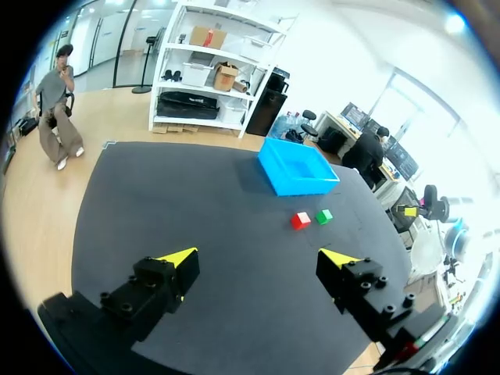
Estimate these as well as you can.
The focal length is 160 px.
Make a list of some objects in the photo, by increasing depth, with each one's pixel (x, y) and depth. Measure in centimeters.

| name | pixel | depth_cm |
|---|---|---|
| red cube | [299, 221] | 36.2 |
| green cube | [324, 216] | 40.6 |
| blue plastic bin | [292, 169] | 53.5 |
| white metal shelf | [173, 85] | 116.3 |
| cardboard box | [226, 74] | 124.4 |
| black bag | [173, 104] | 138.2 |
| white metal shelf | [215, 123] | 172.2 |
| black office chair | [291, 135] | 207.6 |
| plastic water bottle | [280, 125] | 219.1 |
| computer monitor | [372, 126] | 223.1 |
| computer monitor | [357, 117] | 240.2 |

